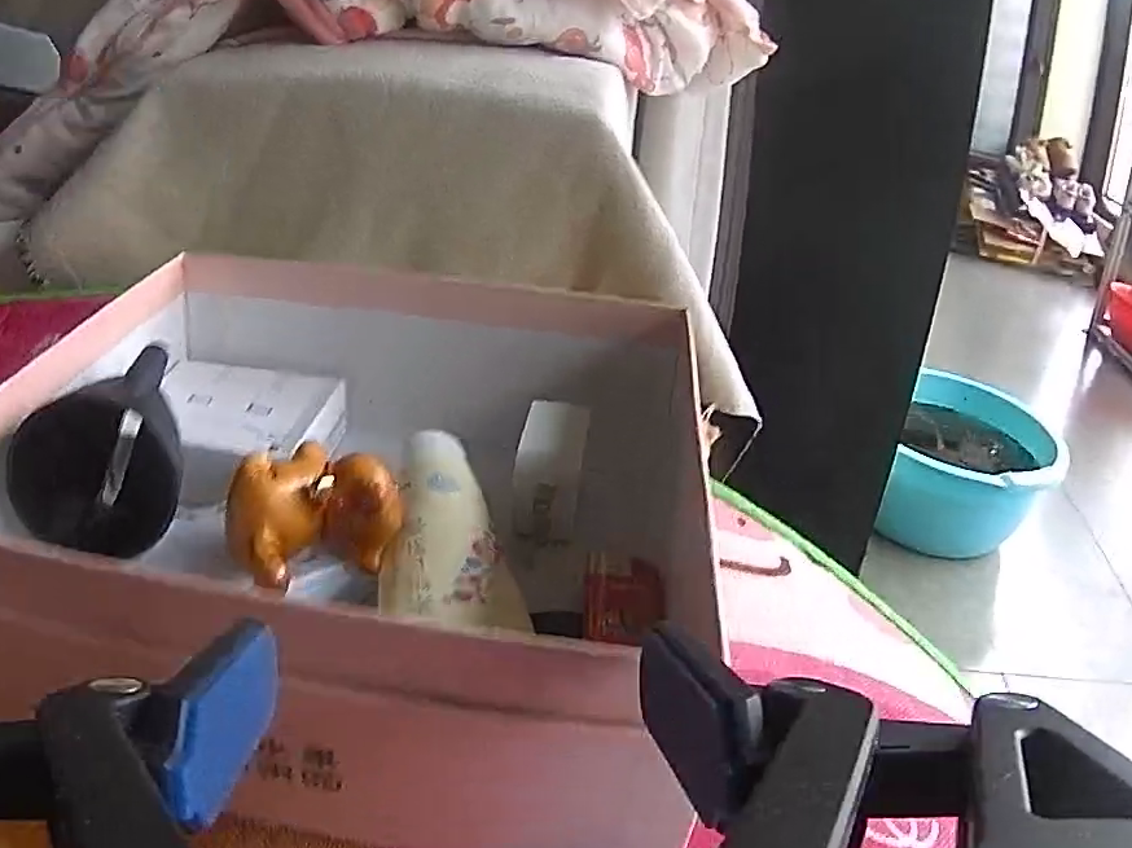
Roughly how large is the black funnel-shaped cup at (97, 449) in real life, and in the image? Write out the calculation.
Real size ~ 4.7 cm
Opposite edges: (67, 394), (152, 547)
Size in the image = sqrt((152 - 67)**2 + (547 - 394)**2) = 175 px
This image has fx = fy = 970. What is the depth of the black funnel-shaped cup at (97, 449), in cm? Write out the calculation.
Distance = focal length * real size / size in the image = 970 * 4.7 / 175 = 26.1 cm
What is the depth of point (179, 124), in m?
0.479
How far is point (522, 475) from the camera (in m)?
0.305
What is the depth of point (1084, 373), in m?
1.992
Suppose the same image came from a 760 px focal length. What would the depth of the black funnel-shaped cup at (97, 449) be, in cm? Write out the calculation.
Distance = focal length * real size / size in the image = 760 * 4.7 / 175 = 20.4 cm
